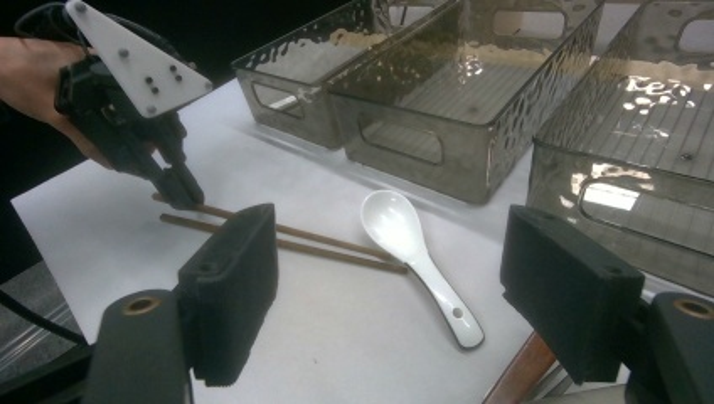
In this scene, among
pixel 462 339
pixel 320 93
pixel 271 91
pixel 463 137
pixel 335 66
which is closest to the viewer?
pixel 462 339

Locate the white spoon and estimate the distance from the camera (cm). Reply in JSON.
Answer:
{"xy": [416, 253], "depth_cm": 25.8}

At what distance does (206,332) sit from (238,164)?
1.187ft

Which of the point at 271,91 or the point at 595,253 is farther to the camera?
the point at 271,91

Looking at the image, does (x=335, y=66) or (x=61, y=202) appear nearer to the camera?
(x=61, y=202)

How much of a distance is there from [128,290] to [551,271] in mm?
324

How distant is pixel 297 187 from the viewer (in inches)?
14.09

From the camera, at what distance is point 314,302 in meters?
0.26

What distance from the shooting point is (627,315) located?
0.07 meters

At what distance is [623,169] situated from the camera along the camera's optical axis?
0.629 ft

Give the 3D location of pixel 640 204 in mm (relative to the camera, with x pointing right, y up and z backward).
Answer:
(201, -2, -257)

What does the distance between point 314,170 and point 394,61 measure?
14.9 cm

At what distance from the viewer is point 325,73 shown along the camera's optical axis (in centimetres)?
53.8

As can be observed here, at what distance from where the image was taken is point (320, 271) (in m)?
0.28

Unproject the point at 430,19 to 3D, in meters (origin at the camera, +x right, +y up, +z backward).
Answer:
(0.085, 0.210, -0.418)

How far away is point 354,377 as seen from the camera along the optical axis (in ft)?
0.70

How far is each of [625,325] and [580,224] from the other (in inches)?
7.46

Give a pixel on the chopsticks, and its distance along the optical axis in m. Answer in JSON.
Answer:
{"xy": [303, 236], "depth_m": 0.304}

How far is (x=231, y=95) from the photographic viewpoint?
545mm
